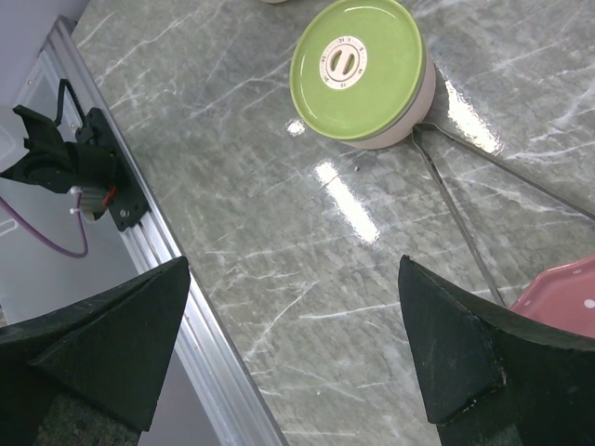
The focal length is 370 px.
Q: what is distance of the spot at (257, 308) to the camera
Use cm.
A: 43.5
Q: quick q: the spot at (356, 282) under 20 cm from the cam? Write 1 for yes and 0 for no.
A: 0
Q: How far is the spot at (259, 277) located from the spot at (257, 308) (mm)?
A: 37
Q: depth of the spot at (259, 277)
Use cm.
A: 43.3
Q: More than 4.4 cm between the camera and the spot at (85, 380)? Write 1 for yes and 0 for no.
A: 1
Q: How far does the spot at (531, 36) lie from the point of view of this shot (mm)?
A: 296
